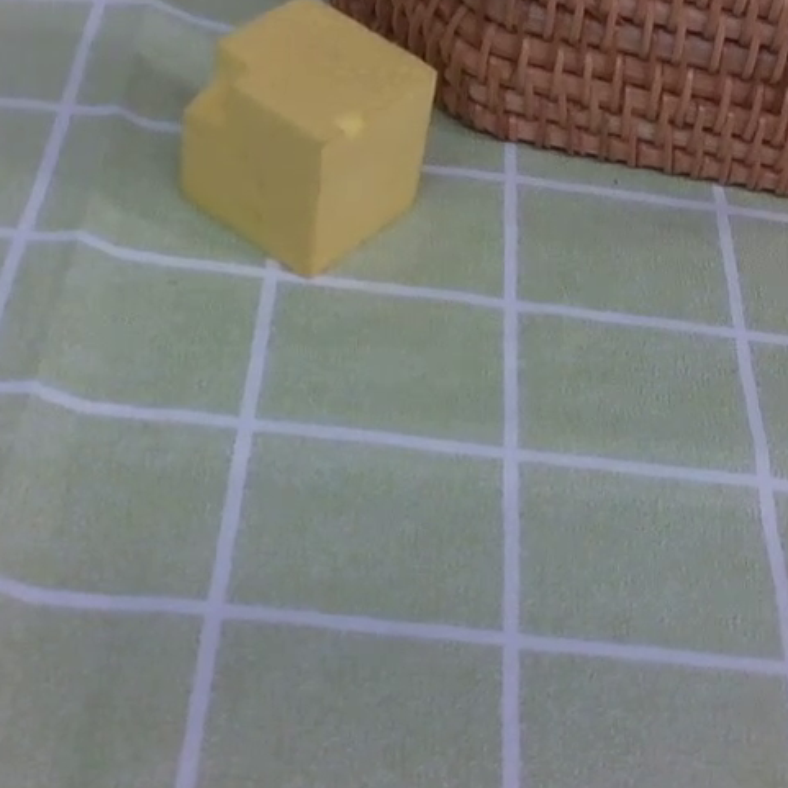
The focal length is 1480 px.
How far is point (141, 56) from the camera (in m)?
0.343
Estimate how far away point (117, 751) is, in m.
0.224
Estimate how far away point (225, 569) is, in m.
0.250
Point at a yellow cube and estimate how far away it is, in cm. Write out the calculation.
Pixel: (308, 133)
Endpoints: (244, 240), (369, 30)
Size in the image = sqrt((369 - 244)^2 + (240 - 30)^2) = 244 px
Actual size ≈ 5.0 cm
Depth = focal length * actual size / size in the image = 1480 * 5.0 / 244 = 30.3 cm
